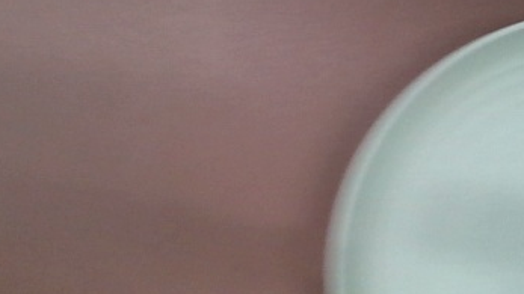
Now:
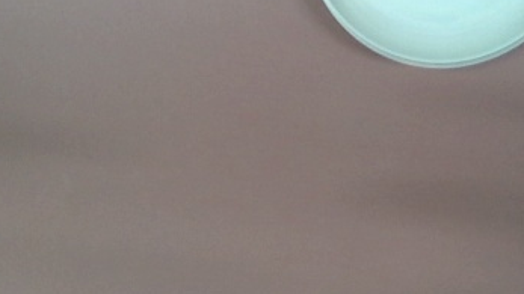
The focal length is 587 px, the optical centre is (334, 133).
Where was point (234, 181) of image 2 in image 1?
out of view
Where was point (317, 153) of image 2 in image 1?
out of view
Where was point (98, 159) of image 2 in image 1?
out of view
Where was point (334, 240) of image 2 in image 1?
out of view
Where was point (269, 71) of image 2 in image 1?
out of view
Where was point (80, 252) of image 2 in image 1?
out of view
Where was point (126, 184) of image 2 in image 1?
out of view
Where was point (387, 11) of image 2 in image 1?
out of view
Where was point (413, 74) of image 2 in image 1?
out of view
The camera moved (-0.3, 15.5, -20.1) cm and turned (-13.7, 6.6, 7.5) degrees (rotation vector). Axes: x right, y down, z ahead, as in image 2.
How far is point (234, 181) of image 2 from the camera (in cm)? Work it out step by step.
Match in image 1: out of view, so can't triangulate
Depth by eye ≈ 54.6 cm
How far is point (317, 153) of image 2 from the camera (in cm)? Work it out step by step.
Match in image 1: out of view, so can't triangulate
Depth by eye ≈ 53.5 cm
